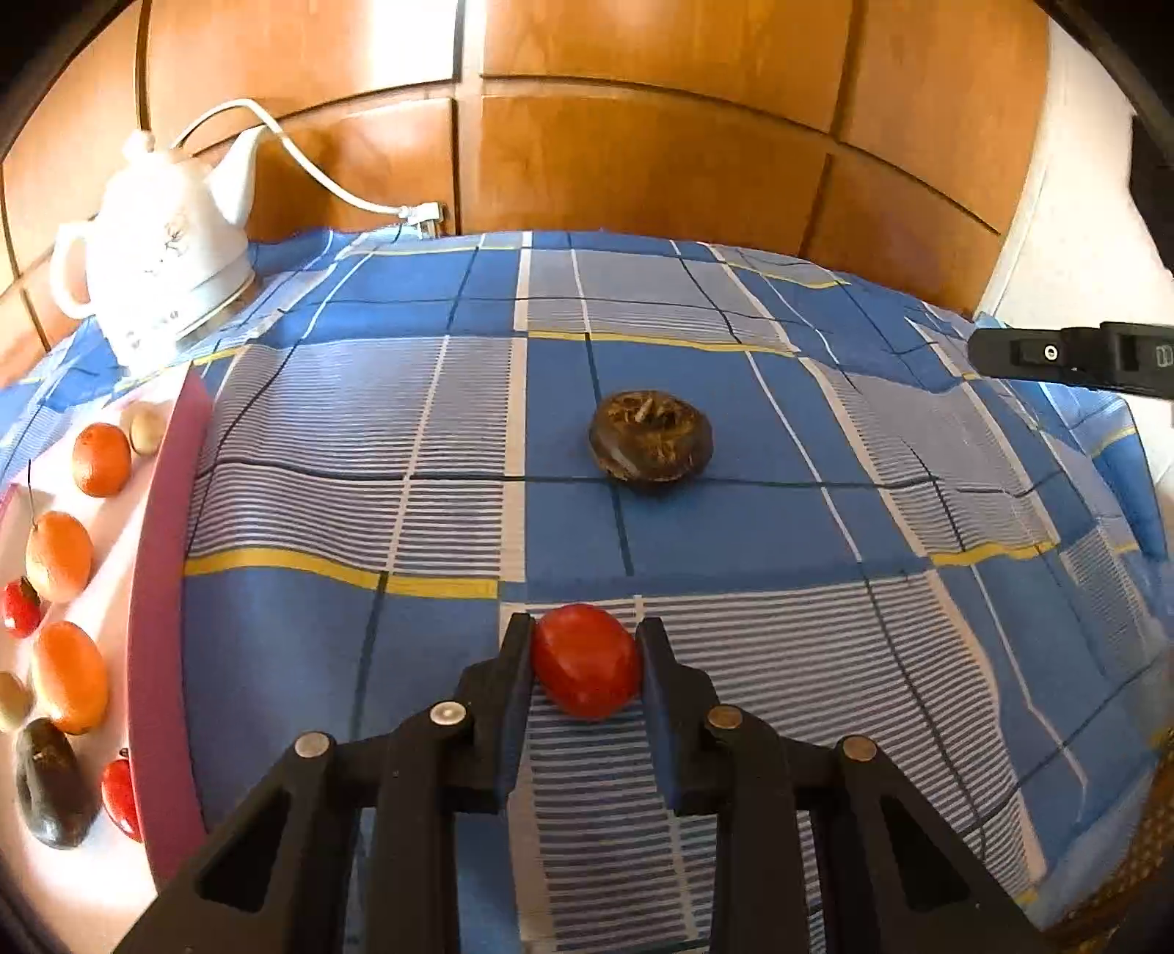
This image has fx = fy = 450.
Operator: Not the length, the width: how wide is the red tomato @ column 585, row 657?
Robot: 3.0 cm
Operator: Of the red tomato @ column 585, row 657 and the blue plaid cloth, which is a longer way from the camera?
Robot: the blue plaid cloth
Operator: Give me the direct distance from the red tomato @ column 585, row 657 to the blue plaid cloth @ column 923, row 555.
Robot: 16.2 cm
